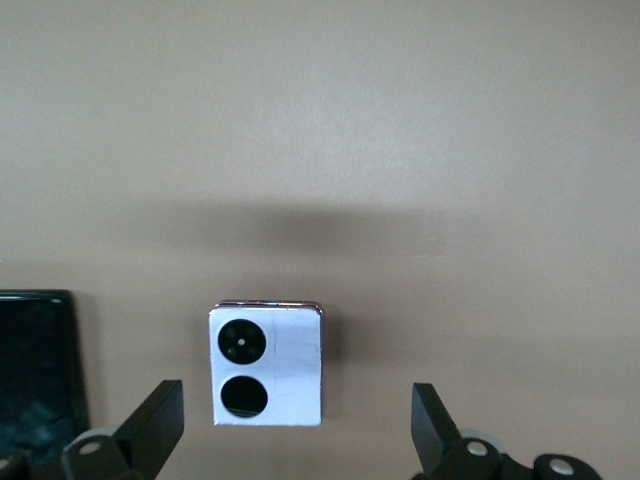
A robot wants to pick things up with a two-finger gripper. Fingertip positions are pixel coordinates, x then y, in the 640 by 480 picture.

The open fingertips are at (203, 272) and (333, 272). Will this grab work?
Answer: No

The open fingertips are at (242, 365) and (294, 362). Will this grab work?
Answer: No

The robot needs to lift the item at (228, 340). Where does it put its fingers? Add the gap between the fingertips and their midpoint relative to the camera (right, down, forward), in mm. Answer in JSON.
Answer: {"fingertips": [[206, 360], [331, 362]], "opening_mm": 90, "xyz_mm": [-39, 84, 277]}

